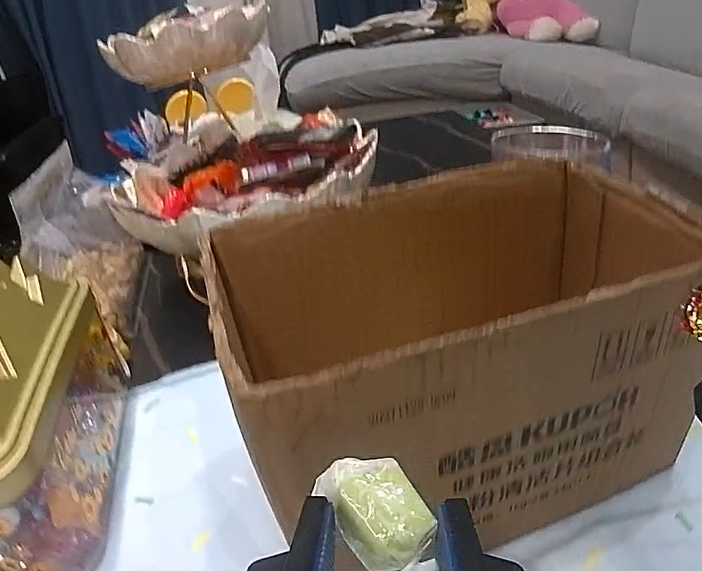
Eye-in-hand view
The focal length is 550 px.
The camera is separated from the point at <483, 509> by 9.2 in.
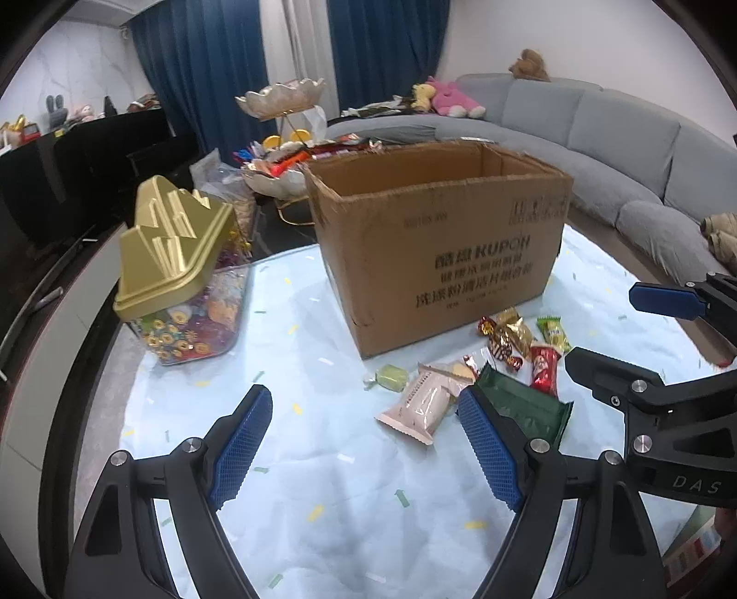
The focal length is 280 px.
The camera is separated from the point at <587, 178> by 26.7 in.
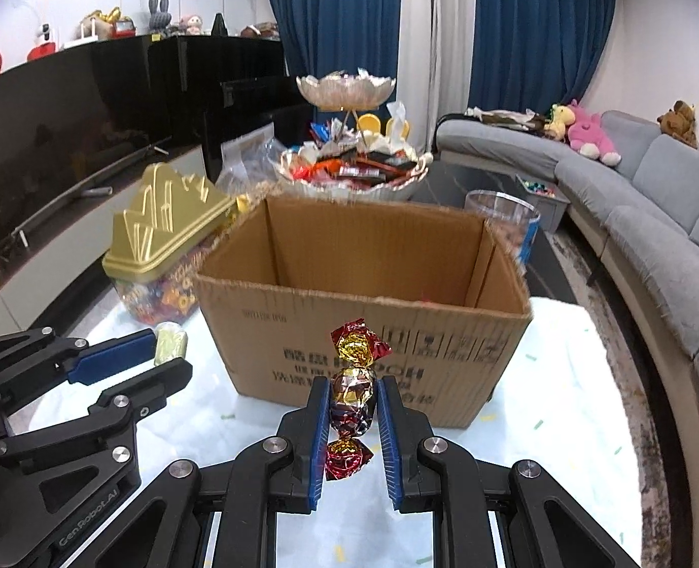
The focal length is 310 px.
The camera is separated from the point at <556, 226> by 55.9 in.
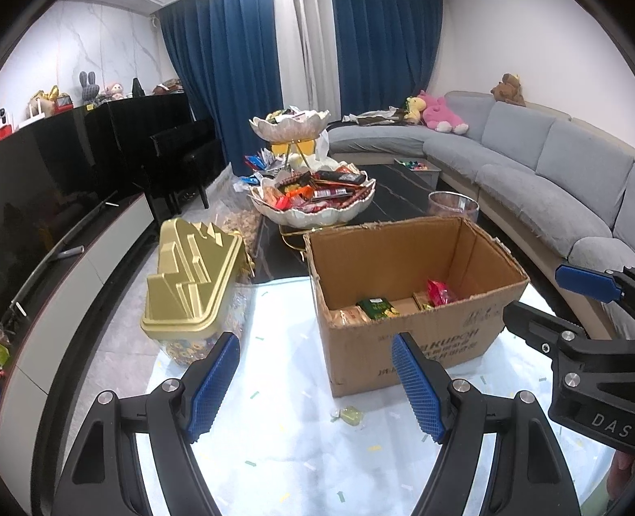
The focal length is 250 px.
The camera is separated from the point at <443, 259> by 13.8 in.
